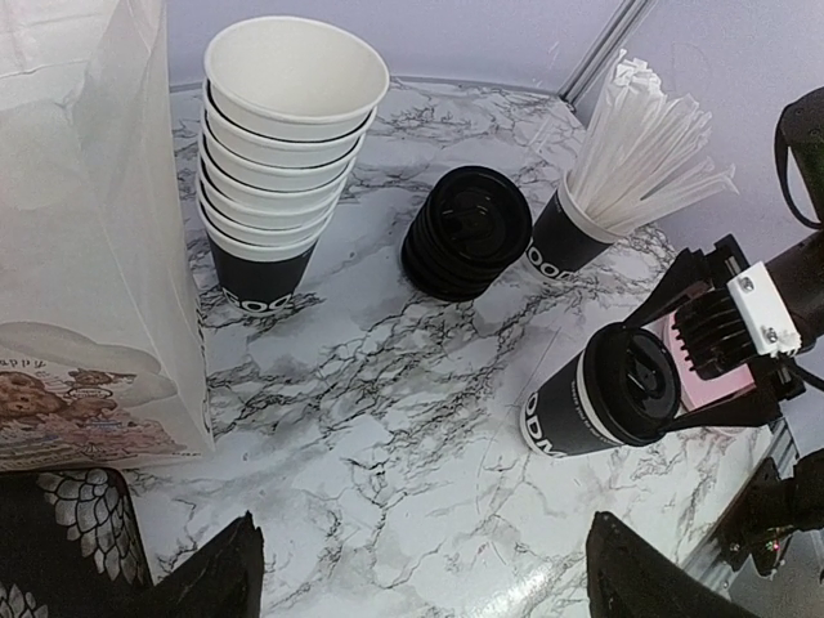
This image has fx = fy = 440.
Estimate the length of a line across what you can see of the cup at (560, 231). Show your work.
Actual size ≈ 6.8 cm
Edge pixels: (543, 211), (587, 263)
Size in pixels = √((587 - 543)² + (263 - 211)²) = 68 px
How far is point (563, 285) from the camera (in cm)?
46.9
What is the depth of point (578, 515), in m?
0.34
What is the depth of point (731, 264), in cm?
21.4
